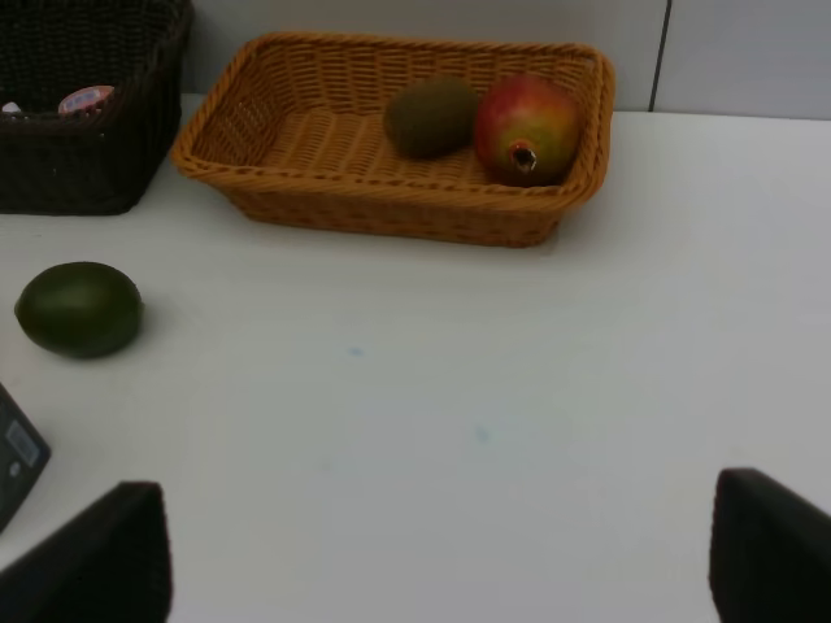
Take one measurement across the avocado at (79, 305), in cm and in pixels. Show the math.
Actual size ≈ 6.1 cm
Endpoints: (79, 262), (79, 358)
Apparent size = 358 - 262 = 96 px
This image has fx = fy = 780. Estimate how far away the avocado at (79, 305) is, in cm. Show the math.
Depth = focal length × actual size / apparent size = 780 × 6.1 / 96 = 49.6 cm
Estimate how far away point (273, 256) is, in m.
0.57
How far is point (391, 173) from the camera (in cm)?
62.6
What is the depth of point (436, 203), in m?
0.51
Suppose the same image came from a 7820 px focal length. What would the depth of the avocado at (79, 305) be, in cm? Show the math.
Depth = focal length × actual size / apparent size = 7820 × 6.1 / 96 = 496.9 cm
